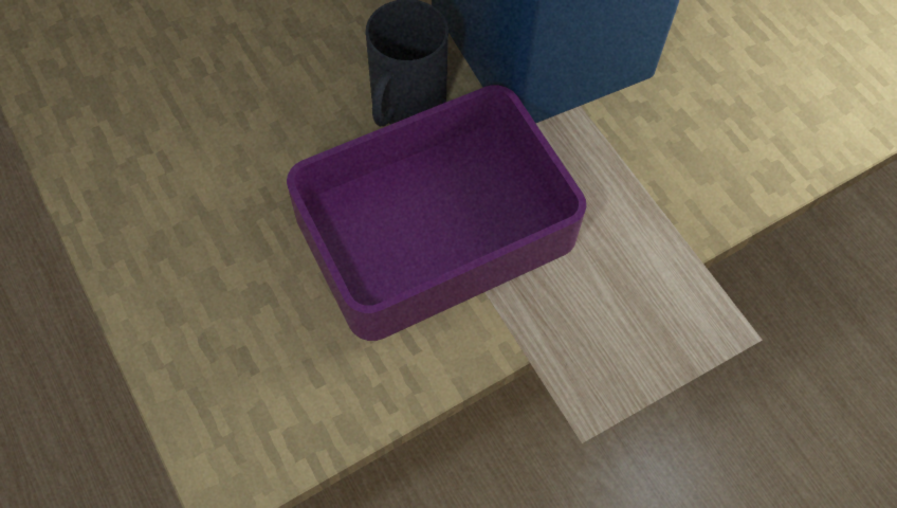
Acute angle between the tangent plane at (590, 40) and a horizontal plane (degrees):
90
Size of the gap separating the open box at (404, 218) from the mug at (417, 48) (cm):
2.1
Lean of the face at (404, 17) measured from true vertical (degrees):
0
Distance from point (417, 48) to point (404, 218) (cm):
21.1
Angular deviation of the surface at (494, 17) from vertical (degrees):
0
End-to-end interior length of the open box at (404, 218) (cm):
25.1
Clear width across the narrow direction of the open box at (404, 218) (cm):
17.5
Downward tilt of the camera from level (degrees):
62
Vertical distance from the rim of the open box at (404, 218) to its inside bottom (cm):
6.1
